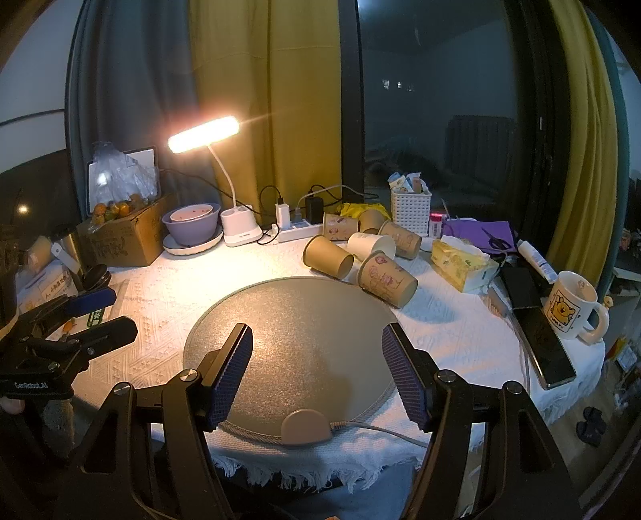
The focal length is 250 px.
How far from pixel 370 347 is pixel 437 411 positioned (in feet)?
0.84

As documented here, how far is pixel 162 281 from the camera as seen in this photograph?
46.0cm

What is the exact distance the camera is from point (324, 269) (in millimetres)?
458

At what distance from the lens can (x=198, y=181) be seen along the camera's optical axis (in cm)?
61.5

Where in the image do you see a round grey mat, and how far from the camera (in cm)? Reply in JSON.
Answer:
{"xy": [304, 340], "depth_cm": 32.6}

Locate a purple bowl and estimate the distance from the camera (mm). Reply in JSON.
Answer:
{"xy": [192, 225], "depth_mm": 542}

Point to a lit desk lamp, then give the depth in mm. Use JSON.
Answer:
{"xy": [204, 128], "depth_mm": 398}

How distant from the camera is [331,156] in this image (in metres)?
0.60

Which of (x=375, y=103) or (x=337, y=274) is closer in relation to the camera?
(x=337, y=274)

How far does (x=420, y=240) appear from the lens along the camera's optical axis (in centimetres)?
48.8

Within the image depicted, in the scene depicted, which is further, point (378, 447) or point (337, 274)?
point (337, 274)

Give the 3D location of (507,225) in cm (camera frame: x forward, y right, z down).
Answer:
(51.1, 50.9, -9.7)

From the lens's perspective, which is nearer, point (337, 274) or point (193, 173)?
point (337, 274)

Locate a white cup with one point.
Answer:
(370, 245)

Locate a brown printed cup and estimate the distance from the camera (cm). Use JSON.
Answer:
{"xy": [386, 277], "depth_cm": 36.5}

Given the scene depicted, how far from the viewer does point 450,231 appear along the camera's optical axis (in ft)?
1.77

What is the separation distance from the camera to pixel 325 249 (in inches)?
17.75

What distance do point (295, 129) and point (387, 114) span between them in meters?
0.28

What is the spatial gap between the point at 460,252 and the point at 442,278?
6.4cm

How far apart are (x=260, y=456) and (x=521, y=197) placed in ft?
4.06

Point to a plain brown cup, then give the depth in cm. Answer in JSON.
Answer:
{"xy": [327, 256], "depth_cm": 44.6}

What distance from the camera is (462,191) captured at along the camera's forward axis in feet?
2.54

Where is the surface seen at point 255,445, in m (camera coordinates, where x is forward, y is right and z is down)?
(0.196, -0.063, 0.189)
